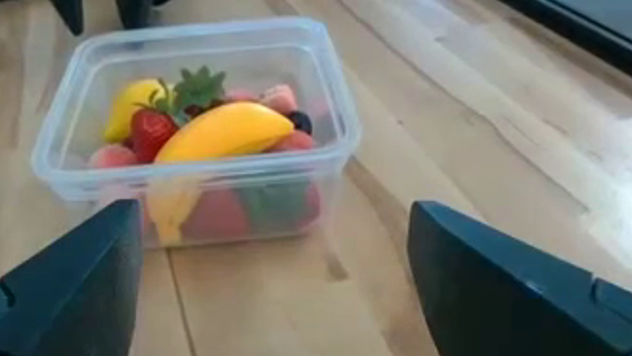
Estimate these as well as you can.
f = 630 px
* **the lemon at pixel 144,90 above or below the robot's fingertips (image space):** Above
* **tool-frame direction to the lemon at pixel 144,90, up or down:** Down
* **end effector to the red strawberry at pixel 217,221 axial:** 19.3 centimetres
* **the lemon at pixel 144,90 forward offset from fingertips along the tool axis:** 30.1 centimetres
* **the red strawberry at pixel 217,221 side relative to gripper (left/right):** Left
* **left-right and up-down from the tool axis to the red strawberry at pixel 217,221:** 1.9 centimetres to the left, then 10.7 centimetres down
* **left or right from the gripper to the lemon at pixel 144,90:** Left
